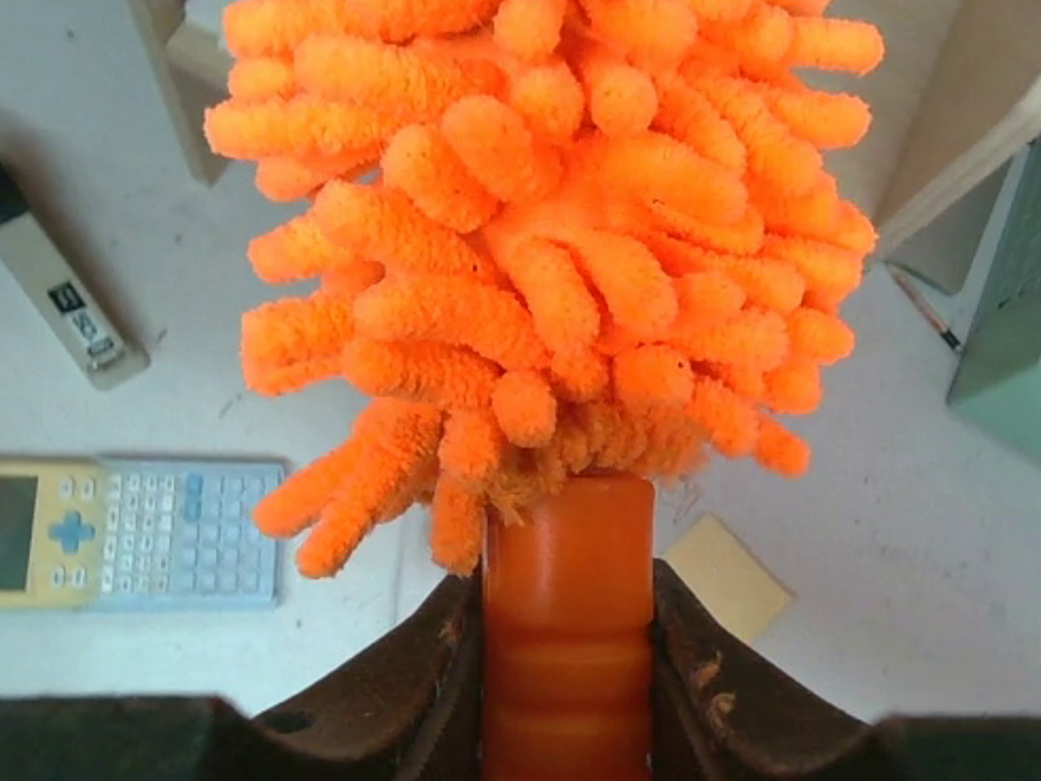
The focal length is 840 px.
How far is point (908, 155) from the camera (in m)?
0.307
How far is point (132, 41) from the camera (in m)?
0.516
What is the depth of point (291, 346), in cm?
10.0
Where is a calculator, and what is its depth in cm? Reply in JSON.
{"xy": [47, 533], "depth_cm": 43.1}
